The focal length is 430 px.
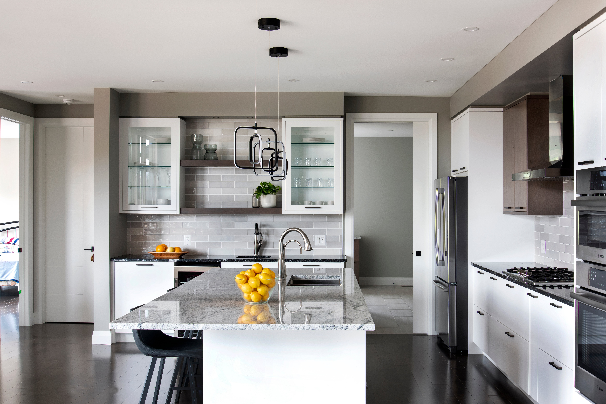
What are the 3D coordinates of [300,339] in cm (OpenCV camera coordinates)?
(-2, 75, 233)

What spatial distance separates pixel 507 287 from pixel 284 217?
2524 mm

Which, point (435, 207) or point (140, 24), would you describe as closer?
point (140, 24)

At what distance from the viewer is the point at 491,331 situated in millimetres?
3797

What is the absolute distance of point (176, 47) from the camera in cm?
341

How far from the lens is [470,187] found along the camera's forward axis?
4277 mm

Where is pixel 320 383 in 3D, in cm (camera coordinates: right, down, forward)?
(10, 99, 232)

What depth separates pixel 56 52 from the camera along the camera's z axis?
3.53 m

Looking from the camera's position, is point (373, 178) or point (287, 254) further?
point (373, 178)

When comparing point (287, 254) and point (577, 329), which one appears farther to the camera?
point (287, 254)

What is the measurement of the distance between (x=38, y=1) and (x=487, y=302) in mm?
4127

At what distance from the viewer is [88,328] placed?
519cm

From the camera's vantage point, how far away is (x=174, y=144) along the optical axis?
484cm

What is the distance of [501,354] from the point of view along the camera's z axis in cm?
358

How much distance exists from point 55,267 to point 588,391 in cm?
561

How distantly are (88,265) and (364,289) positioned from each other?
444 centimetres

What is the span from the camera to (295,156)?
15.7 feet

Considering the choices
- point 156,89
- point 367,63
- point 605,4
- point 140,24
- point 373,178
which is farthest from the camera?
point 373,178

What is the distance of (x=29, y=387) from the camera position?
3.46m

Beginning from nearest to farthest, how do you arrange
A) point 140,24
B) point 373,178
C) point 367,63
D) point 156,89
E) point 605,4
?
point 605,4, point 140,24, point 367,63, point 156,89, point 373,178

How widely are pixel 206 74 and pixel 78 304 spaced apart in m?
3.38

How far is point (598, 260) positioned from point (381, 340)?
2.82 meters

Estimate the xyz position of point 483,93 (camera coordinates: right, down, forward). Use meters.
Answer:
(1.64, -0.99, 3.87)
